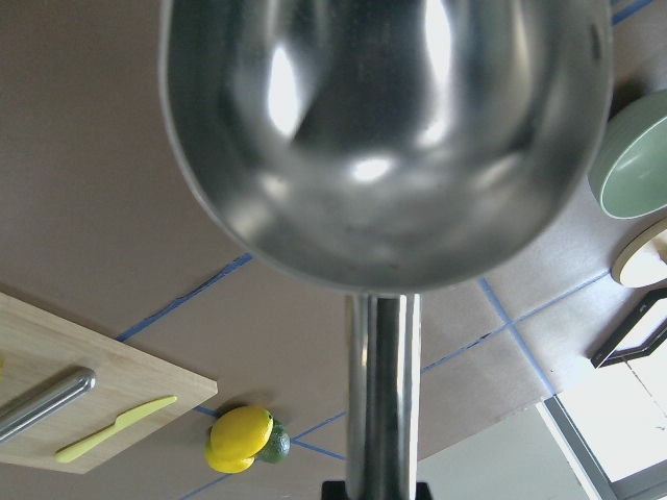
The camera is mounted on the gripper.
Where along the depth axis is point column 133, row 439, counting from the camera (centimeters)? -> From the lens, point column 133, row 439 is about 61.1 centimeters away.
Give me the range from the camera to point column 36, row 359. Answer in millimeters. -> The camera is separated from point column 36, row 359 by 452 millimeters.
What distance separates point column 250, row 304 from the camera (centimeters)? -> Point column 250, row 304 sits 51.0 centimeters from the camera.
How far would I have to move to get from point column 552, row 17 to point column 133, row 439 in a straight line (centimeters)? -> Taking depth into account, point column 552, row 17 and point column 133, row 439 are 65.5 centimeters apart.
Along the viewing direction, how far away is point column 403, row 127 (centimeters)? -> The depth of point column 403, row 127 is 11.7 centimeters.
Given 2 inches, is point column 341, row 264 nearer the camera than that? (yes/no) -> No.
